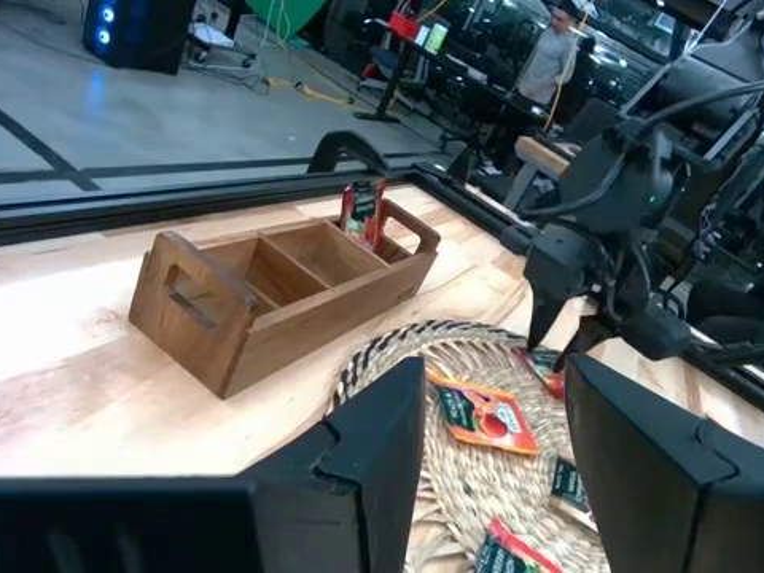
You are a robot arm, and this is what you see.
- How far is it from the fingertips to the brown wooden compartment tray near [242, 303]? Give it in millimeters.
- 188mm
